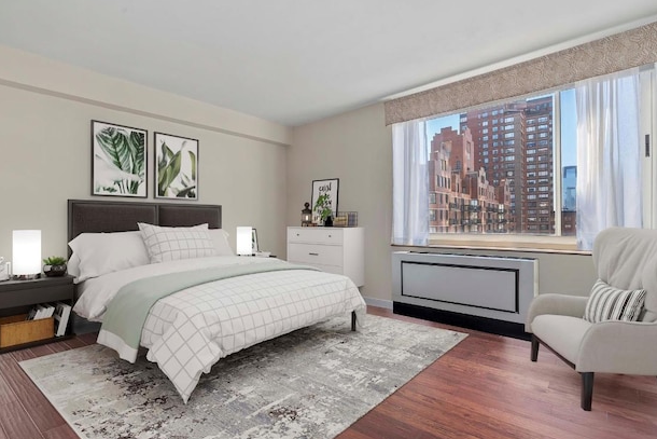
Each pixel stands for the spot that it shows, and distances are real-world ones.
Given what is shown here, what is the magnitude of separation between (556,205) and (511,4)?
5.98 ft

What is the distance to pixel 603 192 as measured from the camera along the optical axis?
2.92 metres

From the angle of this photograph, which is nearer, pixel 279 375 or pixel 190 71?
pixel 279 375

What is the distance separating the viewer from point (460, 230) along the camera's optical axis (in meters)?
3.98

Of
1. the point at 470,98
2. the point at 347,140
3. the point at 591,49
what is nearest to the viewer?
the point at 591,49

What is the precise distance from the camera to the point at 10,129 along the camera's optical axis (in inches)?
121

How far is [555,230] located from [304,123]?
3.46m

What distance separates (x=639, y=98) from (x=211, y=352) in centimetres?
358

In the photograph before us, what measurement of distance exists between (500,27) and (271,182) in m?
3.53

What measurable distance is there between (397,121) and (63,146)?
11.4ft

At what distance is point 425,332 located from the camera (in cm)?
328

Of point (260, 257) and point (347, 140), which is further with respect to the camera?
point (347, 140)

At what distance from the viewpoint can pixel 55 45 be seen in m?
2.92

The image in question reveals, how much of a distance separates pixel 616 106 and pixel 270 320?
3.15 m

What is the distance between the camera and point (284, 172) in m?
5.56

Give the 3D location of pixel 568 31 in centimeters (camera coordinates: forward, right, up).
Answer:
(279, 186, 145)

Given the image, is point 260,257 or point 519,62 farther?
point 260,257

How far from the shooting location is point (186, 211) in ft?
14.0

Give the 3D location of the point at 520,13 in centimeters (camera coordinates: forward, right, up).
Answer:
(252, 135, 144)

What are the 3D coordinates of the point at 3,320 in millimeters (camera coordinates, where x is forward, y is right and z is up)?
(2914, -2665, -830)

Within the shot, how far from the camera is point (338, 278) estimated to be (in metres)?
3.11

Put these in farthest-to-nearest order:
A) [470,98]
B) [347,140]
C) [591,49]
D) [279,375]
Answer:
[347,140]
[470,98]
[591,49]
[279,375]

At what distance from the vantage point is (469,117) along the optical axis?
392cm
